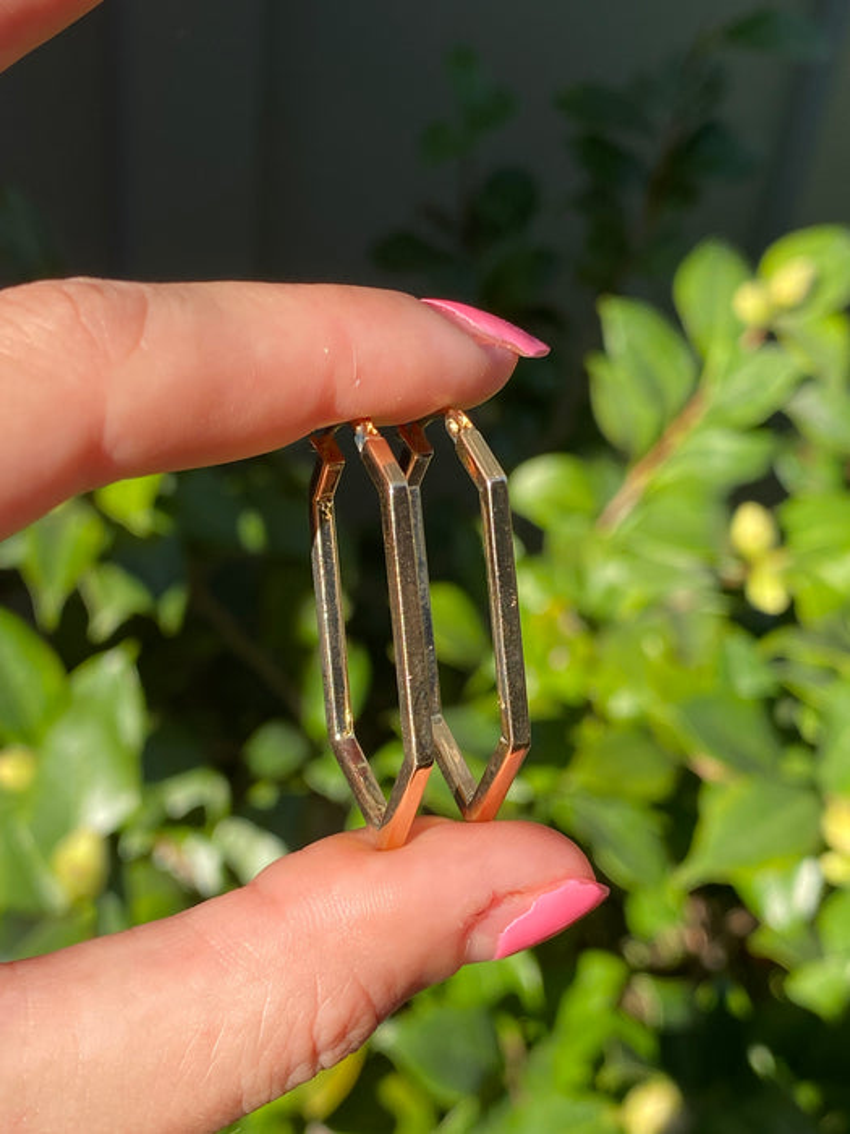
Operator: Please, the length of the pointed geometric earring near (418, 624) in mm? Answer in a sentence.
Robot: The actual length of the pointed geometric earring near (418, 624) is close to 38 millimetres.
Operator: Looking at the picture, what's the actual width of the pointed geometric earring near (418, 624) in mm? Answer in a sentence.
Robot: The span of the pointed geometric earring near (418, 624) from edge to edge is 18 millimetres.
